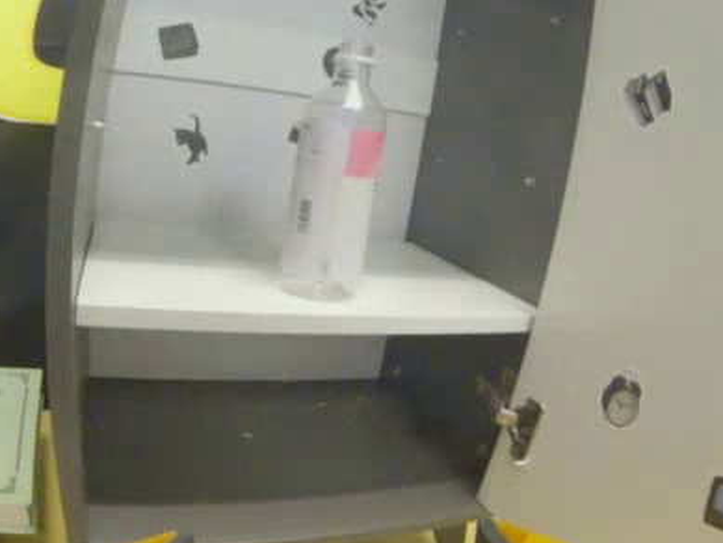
Check if the cabinet at (119,125) is closer to camera than the white shelf at (194,292).
Options: Yes | No
Answer: No
Find the real distance, not the image one, between the spot at pixel (469,123) and the cabinet at (119,125).
Options: 17.2 centimeters | 36.8 centimeters
Answer: 36.8 centimeters
Distance of the spot at pixel (142,508) from the lens?
Options: 25.0 centimeters | 74.1 centimeters | 43.0 centimeters | 14.5 centimeters
Answer: 43.0 centimeters
What is the depth value of the spot at pixel (84,58)?
Options: 26.8 centimeters | 14.6 centimeters | 49.0 centimeters | 89.6 centimeters
Answer: 26.8 centimeters
Which lies at a shorter distance from the camera: the spot at pixel (71,205) or the spot at pixel (424,382)?
Options: the spot at pixel (424,382) | the spot at pixel (71,205)
Answer: the spot at pixel (71,205)
Is the spot at pixel (469,123) less than 40 centimeters from the camera?
Options: No | Yes
Answer: No
Distance of the spot at pixel (604,333) from the lens?
Options: 7.6 centimeters | 22.9 centimeters | 39.8 centimeters | 13.2 centimeters
Answer: 39.8 centimeters
How far off is the spot at pixel (138,309) from whoever took this picture?
Options: 35.4 centimeters | 17.7 centimeters | 70.8 centimeters
Answer: 35.4 centimeters
